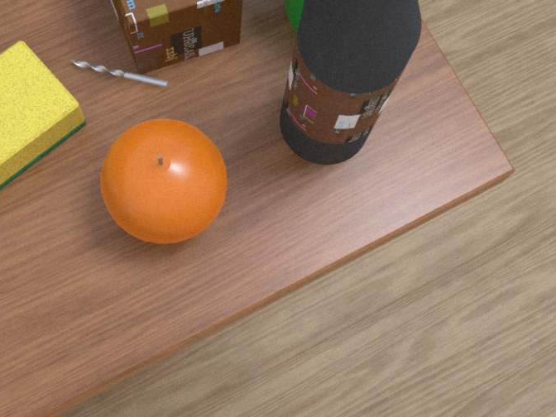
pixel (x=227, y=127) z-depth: 516 millimetres
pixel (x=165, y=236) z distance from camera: 450 millimetres
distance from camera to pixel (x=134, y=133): 448 millimetres
